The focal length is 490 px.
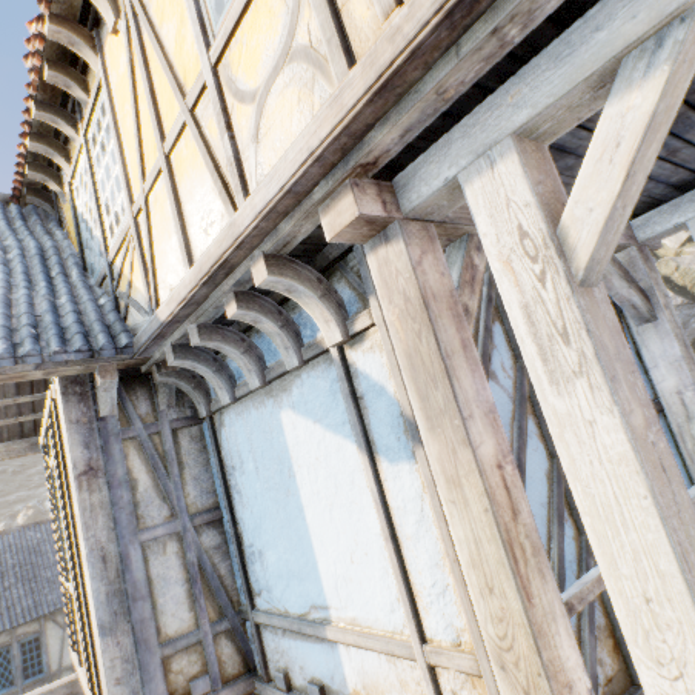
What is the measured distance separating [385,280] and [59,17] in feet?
13.0

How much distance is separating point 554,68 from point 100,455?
4.12m

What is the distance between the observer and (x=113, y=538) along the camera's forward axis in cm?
392

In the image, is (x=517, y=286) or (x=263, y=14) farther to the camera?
(x=263, y=14)

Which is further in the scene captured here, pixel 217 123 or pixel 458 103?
pixel 217 123

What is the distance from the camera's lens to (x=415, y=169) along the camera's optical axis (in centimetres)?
226

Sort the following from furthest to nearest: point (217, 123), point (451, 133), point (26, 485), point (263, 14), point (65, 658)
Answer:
point (26, 485)
point (65, 658)
point (217, 123)
point (263, 14)
point (451, 133)

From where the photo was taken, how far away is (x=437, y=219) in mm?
2477

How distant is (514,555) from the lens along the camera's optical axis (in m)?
2.07

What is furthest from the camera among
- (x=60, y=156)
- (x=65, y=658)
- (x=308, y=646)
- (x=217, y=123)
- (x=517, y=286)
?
(x=65, y=658)

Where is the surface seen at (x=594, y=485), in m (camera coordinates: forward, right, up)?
(1.78, 0.84, -0.48)

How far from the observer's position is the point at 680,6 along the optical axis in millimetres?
1517

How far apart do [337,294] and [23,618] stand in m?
18.8

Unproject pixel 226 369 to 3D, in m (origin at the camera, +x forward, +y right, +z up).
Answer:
(4.01, -1.02, -0.19)

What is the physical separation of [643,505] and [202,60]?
2977 millimetres

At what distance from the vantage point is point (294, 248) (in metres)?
2.85

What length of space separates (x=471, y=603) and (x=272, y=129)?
2.45 m

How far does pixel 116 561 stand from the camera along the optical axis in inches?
153

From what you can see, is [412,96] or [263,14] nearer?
[412,96]

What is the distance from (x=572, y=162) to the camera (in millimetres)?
2847

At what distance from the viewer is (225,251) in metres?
2.70

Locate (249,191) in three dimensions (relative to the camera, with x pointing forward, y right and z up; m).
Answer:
(2.55, -0.52, 0.81)

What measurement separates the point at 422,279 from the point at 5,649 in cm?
1998
